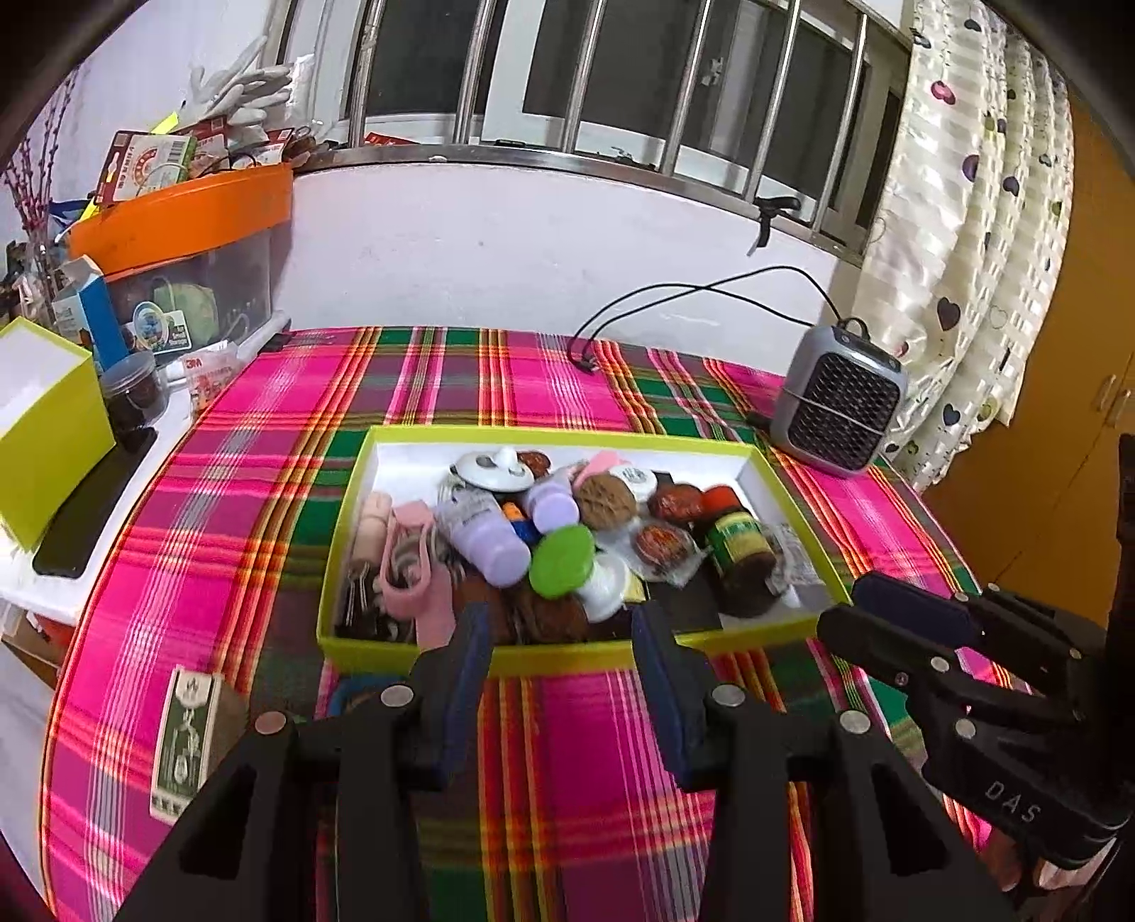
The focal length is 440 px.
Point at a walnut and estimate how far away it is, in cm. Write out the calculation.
Position in the image: (604, 500)
Edges: (598, 473), (615, 531)
Apparent size = √((615 − 598)² + (531 − 473)²) = 60 px
Actual size ≈ 3.0 cm
Depth = focal length × actual size / apparent size = 440 × 3.0 / 60 = 22.0 cm
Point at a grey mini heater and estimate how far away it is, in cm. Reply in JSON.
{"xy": [838, 404], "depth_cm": 32.8}
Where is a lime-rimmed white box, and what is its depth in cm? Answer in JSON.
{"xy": [567, 435], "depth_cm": 28.4}
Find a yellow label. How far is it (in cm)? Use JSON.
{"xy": [738, 550], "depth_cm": 20.9}
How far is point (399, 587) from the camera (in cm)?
17.4
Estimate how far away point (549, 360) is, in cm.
43.6
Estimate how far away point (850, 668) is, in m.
0.214
